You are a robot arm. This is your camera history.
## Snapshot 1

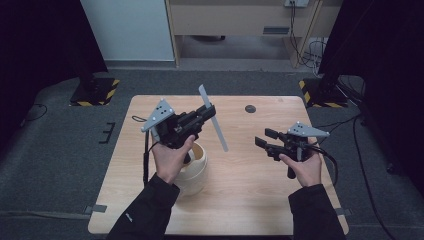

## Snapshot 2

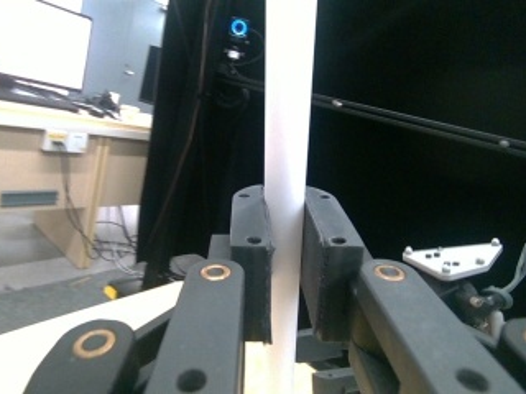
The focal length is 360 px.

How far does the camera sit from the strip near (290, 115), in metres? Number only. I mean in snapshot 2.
0.09
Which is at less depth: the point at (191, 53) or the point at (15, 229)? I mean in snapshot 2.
point at (191, 53)
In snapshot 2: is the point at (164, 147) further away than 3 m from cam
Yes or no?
No
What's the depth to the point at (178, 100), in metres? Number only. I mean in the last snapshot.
1.45
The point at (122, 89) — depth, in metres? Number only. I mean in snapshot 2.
4.47
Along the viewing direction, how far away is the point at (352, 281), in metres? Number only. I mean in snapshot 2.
0.08
